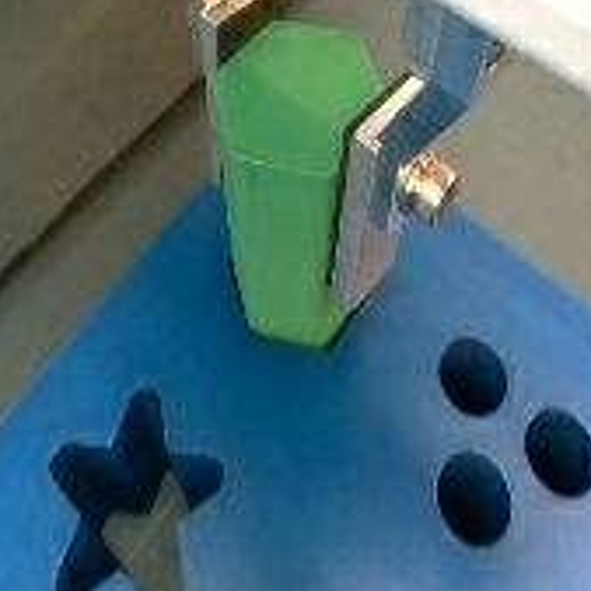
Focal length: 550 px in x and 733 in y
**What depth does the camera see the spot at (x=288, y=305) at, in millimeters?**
Its depth is about 148 mm.

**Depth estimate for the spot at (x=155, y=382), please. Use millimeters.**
It's about 154 mm away.

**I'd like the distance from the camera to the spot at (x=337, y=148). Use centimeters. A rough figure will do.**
The camera is 12 cm from the spot at (x=337, y=148).

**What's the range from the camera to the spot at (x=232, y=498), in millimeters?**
141 mm.

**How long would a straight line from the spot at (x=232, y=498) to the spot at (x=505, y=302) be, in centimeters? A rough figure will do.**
I get 9 cm.

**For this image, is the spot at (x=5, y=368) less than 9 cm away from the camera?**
nope

